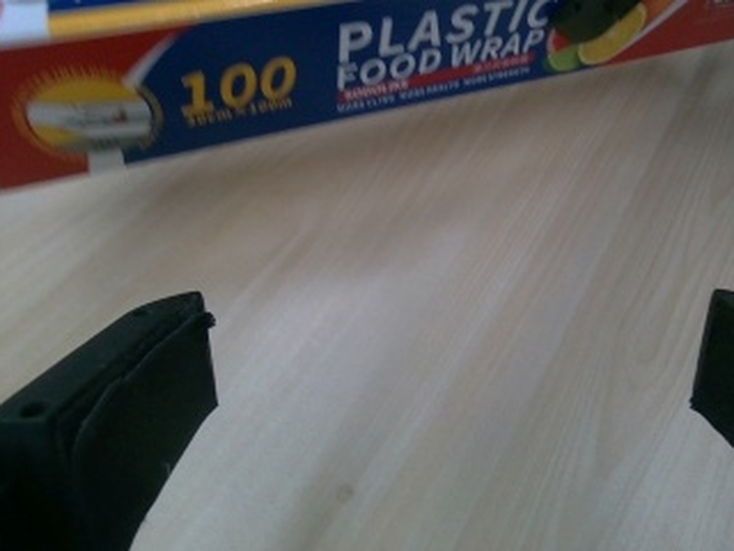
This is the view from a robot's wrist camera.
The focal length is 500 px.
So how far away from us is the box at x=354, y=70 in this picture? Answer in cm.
Roughly 18.4 cm from the viewpoint.

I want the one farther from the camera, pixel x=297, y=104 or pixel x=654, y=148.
Pixel x=654, y=148 is deeper.

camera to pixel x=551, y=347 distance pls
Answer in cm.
Looks like 20.7 cm.

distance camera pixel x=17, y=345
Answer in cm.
Roughly 19.6 cm.

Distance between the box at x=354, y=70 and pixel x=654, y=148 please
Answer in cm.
My estimate is 17.7 cm.

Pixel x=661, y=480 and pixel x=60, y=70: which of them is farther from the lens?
Pixel x=661, y=480 is more distant.

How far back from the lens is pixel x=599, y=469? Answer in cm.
The depth is 18.7 cm.

